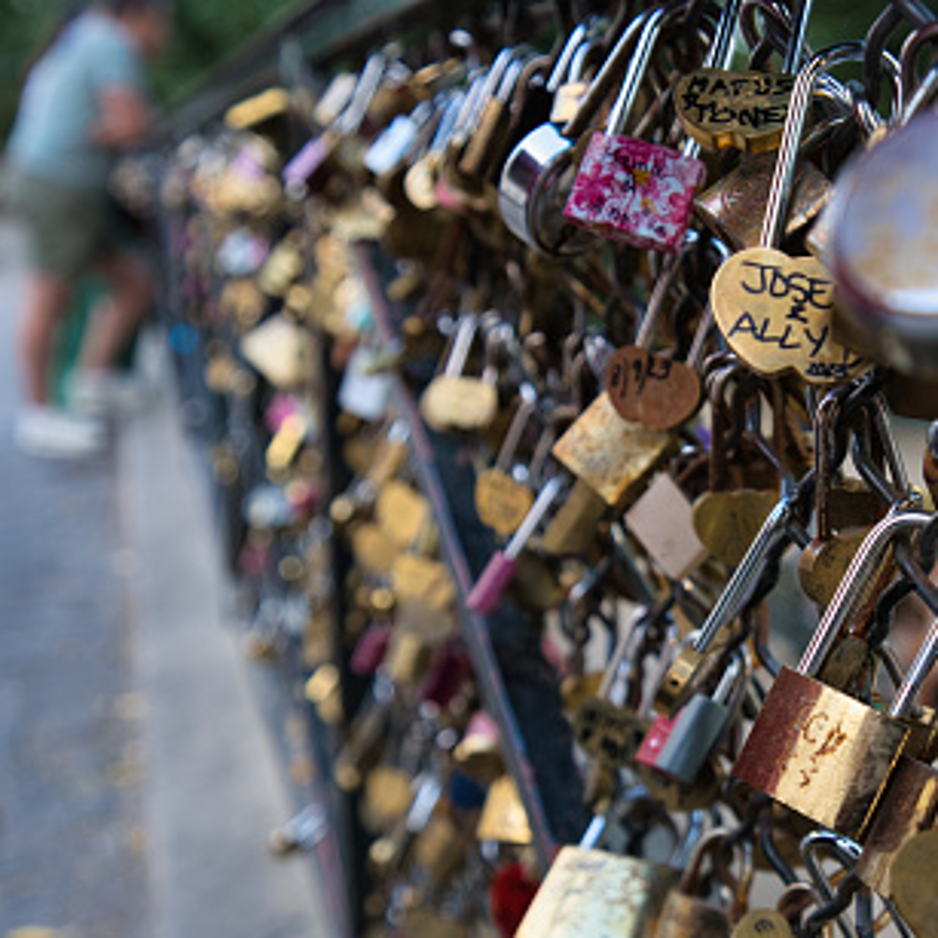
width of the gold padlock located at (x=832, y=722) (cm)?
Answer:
~3.5 cm.
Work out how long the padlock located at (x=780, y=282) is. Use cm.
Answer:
~7.0 cm.
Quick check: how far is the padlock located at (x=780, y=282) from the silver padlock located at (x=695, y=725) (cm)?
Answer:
~12.9 cm.
